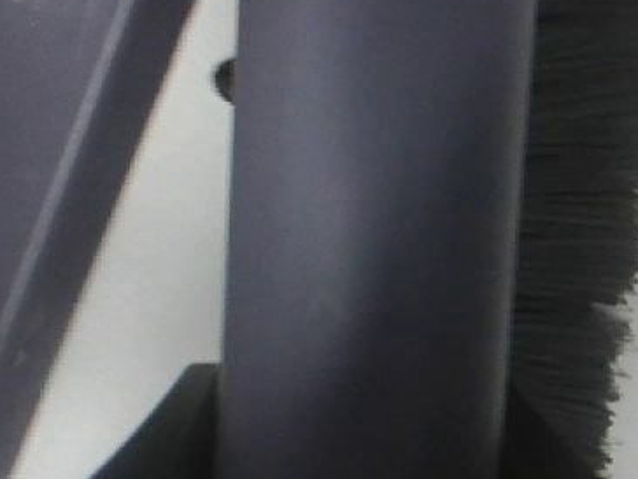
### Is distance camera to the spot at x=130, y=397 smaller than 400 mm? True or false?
true

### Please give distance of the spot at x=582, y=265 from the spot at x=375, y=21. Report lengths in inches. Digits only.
3.6

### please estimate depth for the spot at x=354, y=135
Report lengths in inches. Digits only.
3.2

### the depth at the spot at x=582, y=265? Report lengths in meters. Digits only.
0.157

